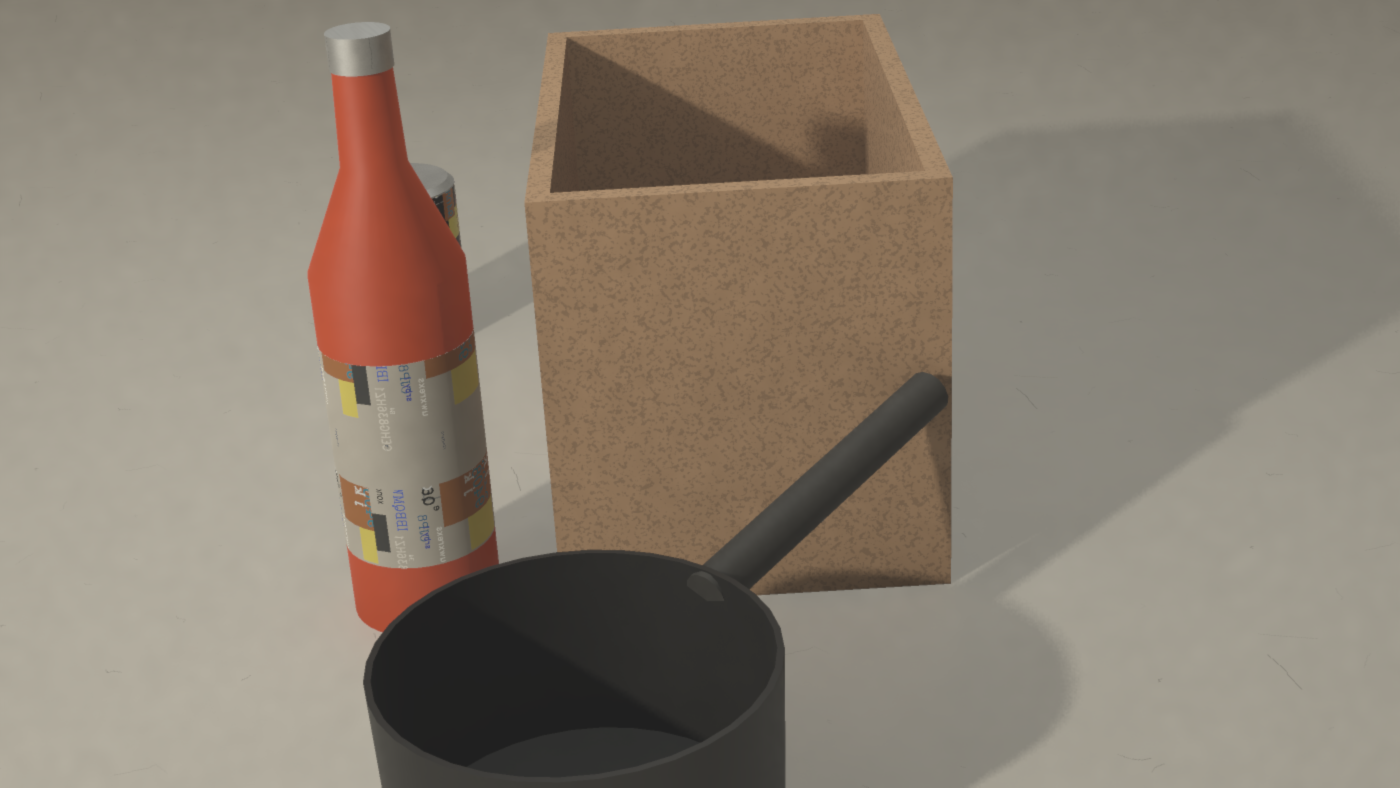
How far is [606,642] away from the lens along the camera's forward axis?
0.894 m

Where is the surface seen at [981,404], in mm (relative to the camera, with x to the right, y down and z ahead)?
(171, 6, 1207)

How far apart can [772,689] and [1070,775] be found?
17.3cm

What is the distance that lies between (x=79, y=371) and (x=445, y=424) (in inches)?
18.32

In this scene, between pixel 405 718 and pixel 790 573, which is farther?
pixel 790 573

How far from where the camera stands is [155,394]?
1281 millimetres

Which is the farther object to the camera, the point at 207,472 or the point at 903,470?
the point at 207,472

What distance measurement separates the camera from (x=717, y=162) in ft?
4.008

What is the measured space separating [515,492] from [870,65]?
0.322 metres

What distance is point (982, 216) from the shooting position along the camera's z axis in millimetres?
1497

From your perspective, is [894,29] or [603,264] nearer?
[603,264]

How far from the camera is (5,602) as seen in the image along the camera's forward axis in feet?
3.449

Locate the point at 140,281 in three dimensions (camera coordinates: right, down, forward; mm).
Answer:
(-413, -83, 1464)

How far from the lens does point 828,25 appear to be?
1.187 meters

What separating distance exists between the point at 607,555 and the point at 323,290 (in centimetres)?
18.9

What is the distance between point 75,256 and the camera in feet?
4.981

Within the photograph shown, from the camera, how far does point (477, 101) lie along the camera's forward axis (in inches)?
72.17
